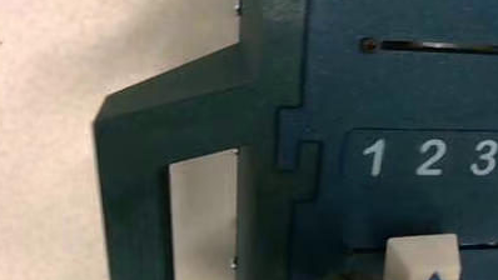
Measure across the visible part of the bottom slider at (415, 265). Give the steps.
Real size ≈ 2.0 cm
Opposite edges: (385, 267), (461, 262)
Apparent size = √((461 - 385)² + (267 - 262)²) = 76 px
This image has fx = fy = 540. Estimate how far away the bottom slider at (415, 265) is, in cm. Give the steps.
Distance = focal length · real size / apparent size = 540 · 2.0 / 76 = 14.2 cm
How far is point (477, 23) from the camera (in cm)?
12.4
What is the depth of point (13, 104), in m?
0.20
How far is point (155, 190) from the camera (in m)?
0.13
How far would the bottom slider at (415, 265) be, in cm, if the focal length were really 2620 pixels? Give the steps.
Distance = focal length · real size / apparent size = 2620 · 2.0 / 76 = 68.9 cm
